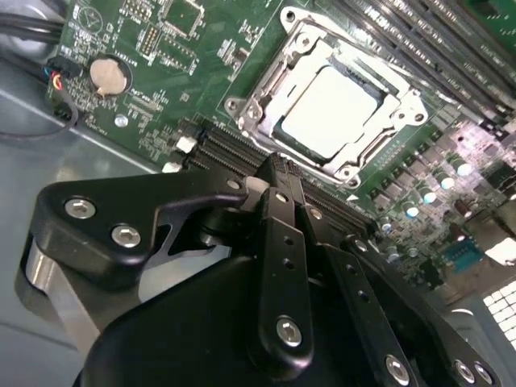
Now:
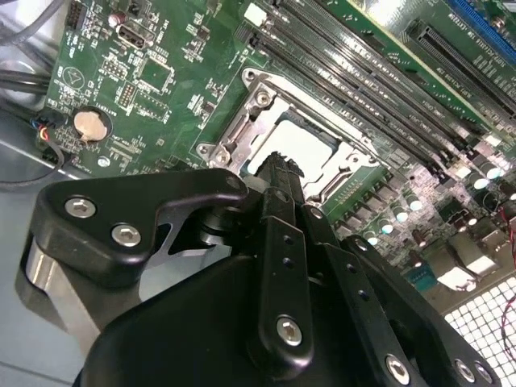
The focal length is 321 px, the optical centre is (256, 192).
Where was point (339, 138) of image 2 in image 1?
[385, 90]
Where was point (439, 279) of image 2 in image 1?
[486, 252]
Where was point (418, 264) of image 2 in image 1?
[461, 237]
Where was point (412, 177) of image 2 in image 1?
[460, 138]
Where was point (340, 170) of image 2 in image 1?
[383, 129]
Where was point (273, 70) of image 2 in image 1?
[316, 9]
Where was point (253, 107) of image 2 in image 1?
[292, 53]
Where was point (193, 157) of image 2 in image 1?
[221, 115]
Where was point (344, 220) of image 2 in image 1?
[382, 188]
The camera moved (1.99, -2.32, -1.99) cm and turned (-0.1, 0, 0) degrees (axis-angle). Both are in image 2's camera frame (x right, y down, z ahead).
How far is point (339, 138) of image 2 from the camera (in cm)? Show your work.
In image 1: (385, 90)
Lens distortion: small
Without the rotation = (385, 90) rotated by (0.1, 0, 0) degrees = (385, 89)
Disparity in y = 89 − 138 = -49 px
Pixels from centre = 89 − 192 = -103 px
Depth = (focal length × move down − pixels from centre × move ahead) ÷ disparity = (321 × (-2.32) − (-103) × (-1.99)) ÷ (-49) = (-744.72 − 204.97) ÷ (-49) = -949.69 ÷ (-49) = 19.4 cm
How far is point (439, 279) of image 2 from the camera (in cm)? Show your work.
In image 1: (486, 252)
Lens distortion: small
Without the rotation = (486, 252) rotated by (0.1, 0, 0) degrees = (486, 251)
Disparity in x = 486 − 439 = 47 px
Pixels from centre = 486 − 256 = 230 px
Depth = (focal length × move right − pixels from centre × move ahead) ÷ disparity = (321 × 1.99 − 230 × (-1.99)) ÷ 47 = (638.79 − (-457.7)) ÷ 47 = 1096.49 ÷ 47 = 23.3 cm
